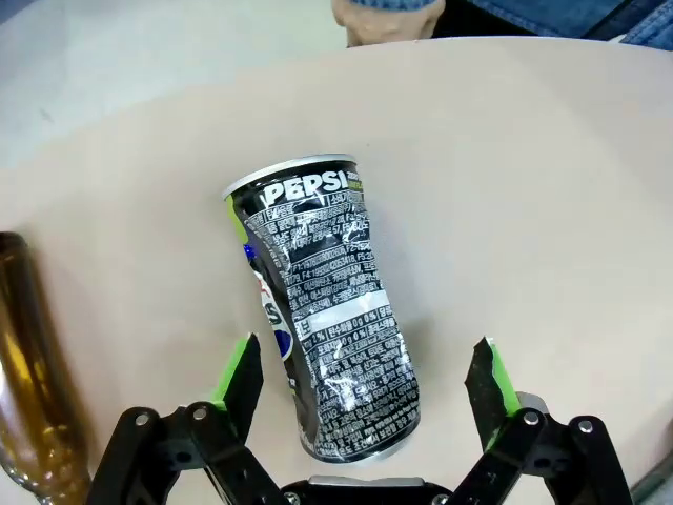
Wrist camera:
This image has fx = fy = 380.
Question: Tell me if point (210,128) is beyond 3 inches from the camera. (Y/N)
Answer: Y.

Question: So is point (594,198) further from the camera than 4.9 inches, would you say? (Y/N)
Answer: Y.

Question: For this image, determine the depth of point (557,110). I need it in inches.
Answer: It's about 7.0 inches away.

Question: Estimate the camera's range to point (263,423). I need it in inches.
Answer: 6.7 inches from the camera.

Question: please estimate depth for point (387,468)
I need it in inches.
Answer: The depth is 7.1 inches.

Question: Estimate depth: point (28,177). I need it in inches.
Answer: Depth: 5.9 inches.

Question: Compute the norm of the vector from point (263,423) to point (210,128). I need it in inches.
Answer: Around 5.5 inches.

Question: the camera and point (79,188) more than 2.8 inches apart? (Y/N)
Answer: Y.

